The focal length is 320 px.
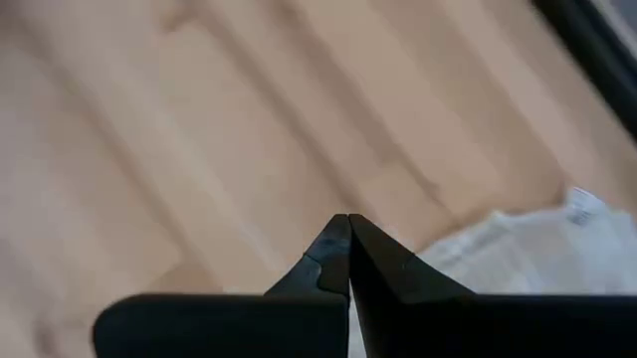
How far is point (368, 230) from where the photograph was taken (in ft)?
0.297

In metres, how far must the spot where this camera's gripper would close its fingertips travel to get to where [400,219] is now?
0.142

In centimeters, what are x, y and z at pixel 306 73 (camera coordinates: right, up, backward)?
(-0.9, 7.8, -23.9)

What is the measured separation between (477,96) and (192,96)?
8.38 inches

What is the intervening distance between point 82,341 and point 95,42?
8.93 inches

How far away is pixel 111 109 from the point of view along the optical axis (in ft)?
0.789

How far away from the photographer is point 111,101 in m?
0.240

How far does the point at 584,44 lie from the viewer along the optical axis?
0.763 ft

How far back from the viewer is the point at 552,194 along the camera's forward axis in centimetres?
24.0

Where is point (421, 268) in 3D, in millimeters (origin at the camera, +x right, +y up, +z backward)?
(22, -19, -68)

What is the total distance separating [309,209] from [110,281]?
16.0cm

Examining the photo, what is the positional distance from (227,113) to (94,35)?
0.385ft

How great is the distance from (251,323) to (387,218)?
0.216m

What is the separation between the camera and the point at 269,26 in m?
0.239

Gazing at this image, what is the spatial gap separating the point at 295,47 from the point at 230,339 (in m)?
0.235

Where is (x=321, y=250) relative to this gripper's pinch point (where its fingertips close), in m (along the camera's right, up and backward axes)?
(-0.009, 0.001, 0.032)

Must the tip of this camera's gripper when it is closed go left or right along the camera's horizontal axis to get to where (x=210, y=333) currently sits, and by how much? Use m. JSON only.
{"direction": "left", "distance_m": 0.022}

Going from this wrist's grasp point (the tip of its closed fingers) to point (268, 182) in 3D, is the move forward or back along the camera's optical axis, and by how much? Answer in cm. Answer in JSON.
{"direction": "forward", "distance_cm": 13.1}

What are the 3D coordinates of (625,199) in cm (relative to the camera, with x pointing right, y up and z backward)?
(23.1, -1.7, -24.0)

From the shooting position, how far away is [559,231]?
0.785 feet

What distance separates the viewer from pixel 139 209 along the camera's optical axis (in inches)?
9.48

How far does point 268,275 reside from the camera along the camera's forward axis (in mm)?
241
